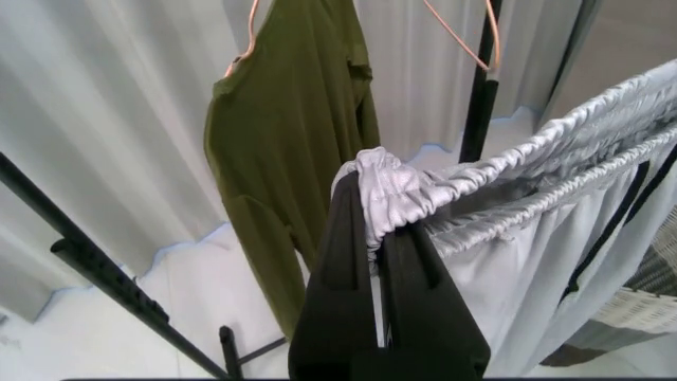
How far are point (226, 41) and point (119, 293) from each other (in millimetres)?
698

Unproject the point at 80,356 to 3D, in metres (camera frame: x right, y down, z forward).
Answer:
(-0.829, 0.529, 1.097)

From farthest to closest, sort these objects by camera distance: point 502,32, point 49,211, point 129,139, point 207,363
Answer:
point 502,32 → point 129,139 → point 207,363 → point 49,211

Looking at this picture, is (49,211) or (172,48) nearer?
(49,211)

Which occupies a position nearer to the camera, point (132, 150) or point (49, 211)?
point (49, 211)

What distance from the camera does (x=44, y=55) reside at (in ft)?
2.609

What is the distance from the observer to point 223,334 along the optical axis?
1.059 metres

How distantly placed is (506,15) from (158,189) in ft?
4.587

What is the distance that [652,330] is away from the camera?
667mm

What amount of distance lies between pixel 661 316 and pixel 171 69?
4.008 ft

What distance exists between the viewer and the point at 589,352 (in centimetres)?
82.0

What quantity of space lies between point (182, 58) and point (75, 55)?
0.241 m

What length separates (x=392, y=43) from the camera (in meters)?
1.160

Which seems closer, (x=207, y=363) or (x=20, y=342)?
(x=207, y=363)

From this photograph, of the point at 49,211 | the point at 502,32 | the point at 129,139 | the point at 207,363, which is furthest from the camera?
the point at 502,32

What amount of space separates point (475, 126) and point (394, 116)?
0.733 m

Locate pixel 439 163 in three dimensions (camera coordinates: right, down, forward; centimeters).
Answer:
(46.6, -13.4, 153.2)

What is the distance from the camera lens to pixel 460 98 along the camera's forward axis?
1.436m

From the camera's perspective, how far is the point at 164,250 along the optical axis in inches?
52.53

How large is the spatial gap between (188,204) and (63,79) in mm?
533

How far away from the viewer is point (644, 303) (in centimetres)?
61.2

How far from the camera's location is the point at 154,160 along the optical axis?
3.538 ft

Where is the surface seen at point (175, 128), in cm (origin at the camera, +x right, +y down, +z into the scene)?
(-48.8, -19.7, 103.2)
